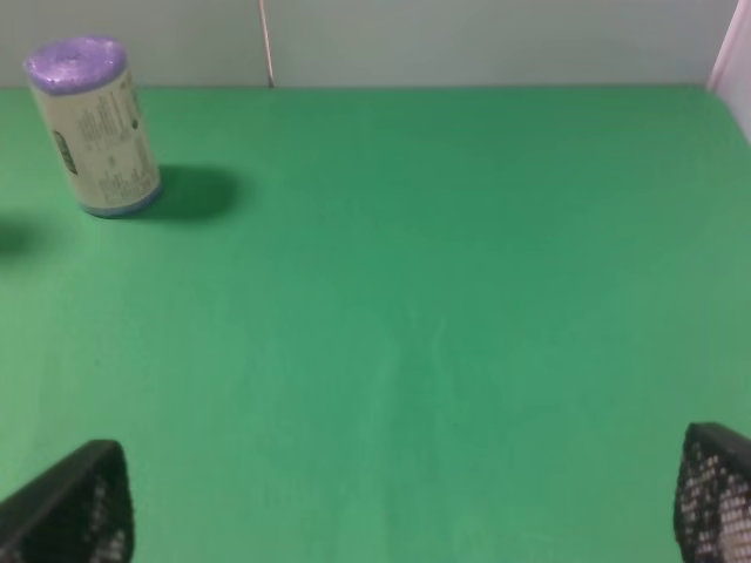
[request] What move in the plane perpendicular to the gripper's axis makes the tool tip face the purple-lidded beige can head-on? Roughly is fine.
[reply] left: 18 centimeters, up: 3 centimeters
[request] what is distance of the purple-lidded beige can to the camera
Roughly is fine.
[reply] around 43 centimeters
